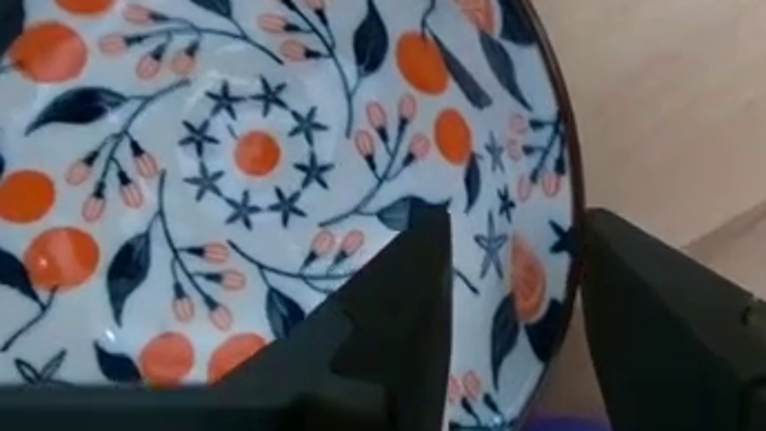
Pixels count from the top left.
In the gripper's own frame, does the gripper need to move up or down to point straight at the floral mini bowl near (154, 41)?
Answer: Up
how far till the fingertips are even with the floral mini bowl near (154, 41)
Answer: ~3.3 cm
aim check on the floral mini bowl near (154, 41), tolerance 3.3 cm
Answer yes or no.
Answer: No
